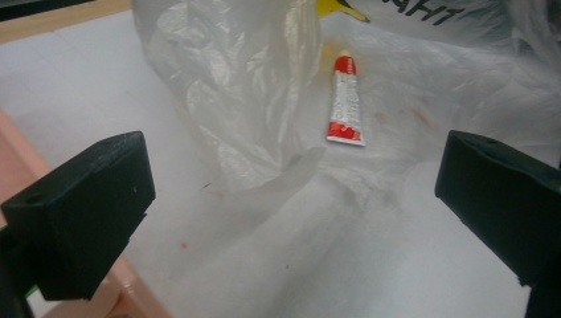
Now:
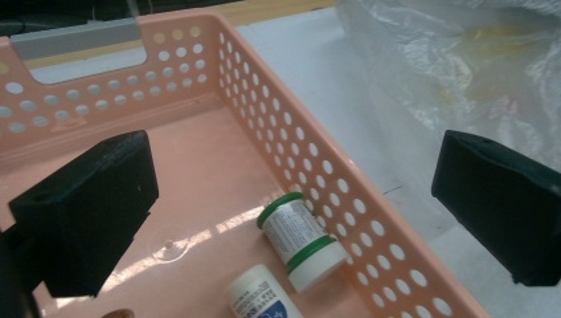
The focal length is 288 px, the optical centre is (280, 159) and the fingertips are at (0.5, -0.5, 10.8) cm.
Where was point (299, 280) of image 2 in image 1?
out of view
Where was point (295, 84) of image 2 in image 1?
[105, 86]
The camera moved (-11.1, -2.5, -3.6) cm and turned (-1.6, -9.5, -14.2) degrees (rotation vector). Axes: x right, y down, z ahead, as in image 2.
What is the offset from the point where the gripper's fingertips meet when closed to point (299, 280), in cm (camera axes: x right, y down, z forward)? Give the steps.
Match in image 1: out of view, so can't triangulate
Estimated depth ~ 16.9 cm
Right of the camera = (x - centre x) * depth / focal length = (299 - 280) * 16.9 / 288 = 1.1 cm
Down from the camera = (y - centre y) * depth / focal length = (280 - 159) * 16.9 / 288 = 7.1 cm
From the fingertips = (right, down, depth) - fingertips = (1.1, 7.1, 16.9) - (0.5, -0.5, 10.8) = (0.6, 7.6, 6.1) cm
Would closing now pinch that exact spot? no
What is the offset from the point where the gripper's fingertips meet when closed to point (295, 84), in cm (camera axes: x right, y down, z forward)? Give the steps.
Match in image 1: (105, 86)
Lens distortion: small
With the camera's turn undone = (105, 86) rotated by (1.6, 9.5, 14.2) degrees = (185, 51)
Disparity in x = 185 - 295 = -110 px
Pixels from centre = 185 - 280 = -95 px
Depth = (focal length * move right - pixels from centre * move ahead) / disparity = (288 * (-11.1) - (-95) * (-3.6)) / (-110) = (-3196.8 - 342) / (-110) = -3538.8 / (-110) = 32.2 cm
Right of the camera = (x - centre x) * depth / focal length = (295 - 280) * 32.2 / 288 = 1.7 cm
Down from the camera = (y - centre y) * depth / focal length = (84 - 159) * 32.2 / 288 = -8.4 cm
From the fingertips = (right, down, depth) - fingertips = (1.7, -8.4, 32.2) - (0.5, -0.5, 10.8) = (1.2, -7.9, 21.4) cm
Would closing now pinch that exact spot? no
